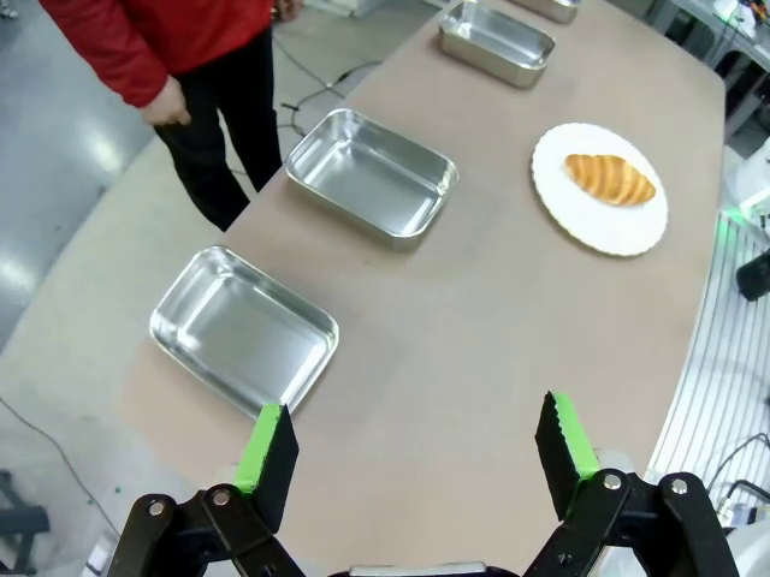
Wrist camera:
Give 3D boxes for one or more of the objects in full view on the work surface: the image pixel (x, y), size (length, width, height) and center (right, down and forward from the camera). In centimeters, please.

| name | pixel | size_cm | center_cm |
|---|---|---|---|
| silver metal tray | [253, 339] | [18.3, 13.2, 4.8] | [-15.4, 4.9, 45.0] |
| silver metal tray | [388, 184] | [18.7, 14.0, 5.5] | [-2.0, -13.3, 52.0] |

